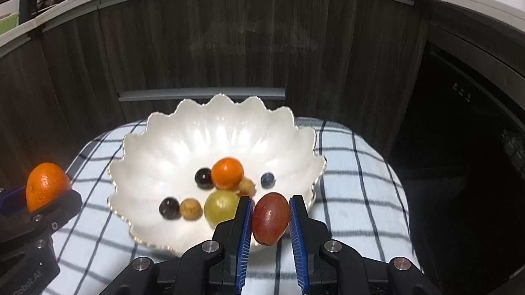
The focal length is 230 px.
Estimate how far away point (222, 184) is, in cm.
29.0
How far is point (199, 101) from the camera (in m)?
0.690
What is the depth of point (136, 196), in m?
0.262
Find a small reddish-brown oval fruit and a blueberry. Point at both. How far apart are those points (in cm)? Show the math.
Small reddish-brown oval fruit: at (270, 218), depth: about 11.1 cm
Blueberry: at (267, 179), depth: about 30.8 cm
Gap across the image: about 1.5 cm
Depth gap = 30.8 - 11.1 = 19.7 cm
Distance = sqrt(gap across the image^2 + depth gap^2) = sqrt(1.5^2 + 19.7^2) = 19.8 cm
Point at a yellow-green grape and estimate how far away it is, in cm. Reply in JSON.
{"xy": [220, 206], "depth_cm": 24.2}
